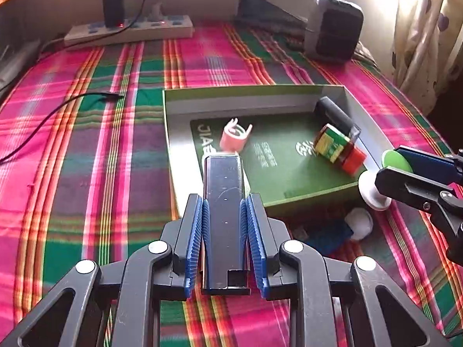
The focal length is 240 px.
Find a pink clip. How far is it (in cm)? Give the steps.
Location: (234, 138)
Edge pixels: (223, 131), (246, 141)
Apparent span = sqrt((246 - 223)^2 + (141 - 131)^2) = 25 px
Real span: about 2.3 cm
Distance from the camera = focal length * real span / apparent span = 240 * 2.3 / 25 = 22.1 cm
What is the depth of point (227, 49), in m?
0.411
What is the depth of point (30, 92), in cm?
27.4
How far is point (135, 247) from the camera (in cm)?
16.2
